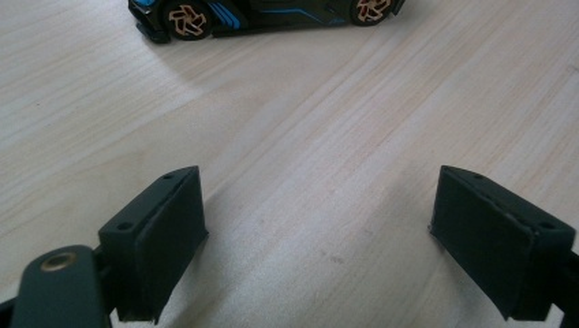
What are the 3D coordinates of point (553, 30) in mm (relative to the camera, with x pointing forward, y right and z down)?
(153, 137, -69)

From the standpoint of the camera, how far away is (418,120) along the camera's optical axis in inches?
4.94

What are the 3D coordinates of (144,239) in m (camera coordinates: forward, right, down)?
(0.061, -0.030, 0.016)

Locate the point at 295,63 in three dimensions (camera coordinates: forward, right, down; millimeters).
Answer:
(141, 3, -48)

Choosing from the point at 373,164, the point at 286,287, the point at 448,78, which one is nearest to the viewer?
the point at 286,287

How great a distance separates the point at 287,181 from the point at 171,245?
5.1cm

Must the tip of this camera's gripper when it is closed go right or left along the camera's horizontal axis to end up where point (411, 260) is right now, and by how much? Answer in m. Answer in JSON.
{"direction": "right", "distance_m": 0.031}

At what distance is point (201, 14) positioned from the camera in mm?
140

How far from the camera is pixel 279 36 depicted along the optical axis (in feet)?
0.494

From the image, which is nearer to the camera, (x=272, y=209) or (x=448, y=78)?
(x=272, y=209)

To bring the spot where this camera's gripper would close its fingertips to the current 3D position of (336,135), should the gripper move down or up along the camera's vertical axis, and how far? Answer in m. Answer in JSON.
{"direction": "up", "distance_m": 0.019}

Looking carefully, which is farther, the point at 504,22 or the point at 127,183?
the point at 504,22

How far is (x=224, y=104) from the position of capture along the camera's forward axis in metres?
0.130

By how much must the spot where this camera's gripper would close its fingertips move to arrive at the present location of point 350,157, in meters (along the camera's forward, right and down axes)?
(0.004, 0.014, -0.010)

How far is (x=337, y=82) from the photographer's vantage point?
0.446 feet

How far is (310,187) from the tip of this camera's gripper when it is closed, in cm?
0.3

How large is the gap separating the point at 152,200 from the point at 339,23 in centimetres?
13.0

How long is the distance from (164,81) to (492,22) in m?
0.170

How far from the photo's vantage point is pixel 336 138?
12.1 centimetres

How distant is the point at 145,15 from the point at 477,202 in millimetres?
155

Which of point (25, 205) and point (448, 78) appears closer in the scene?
point (25, 205)

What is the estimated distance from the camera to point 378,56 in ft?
0.471

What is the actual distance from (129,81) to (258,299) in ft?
0.368

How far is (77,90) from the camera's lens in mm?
133

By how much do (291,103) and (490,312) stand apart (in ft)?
0.338

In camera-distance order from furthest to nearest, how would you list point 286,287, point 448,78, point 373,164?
1. point 448,78
2. point 373,164
3. point 286,287

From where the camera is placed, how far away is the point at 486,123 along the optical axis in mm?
125
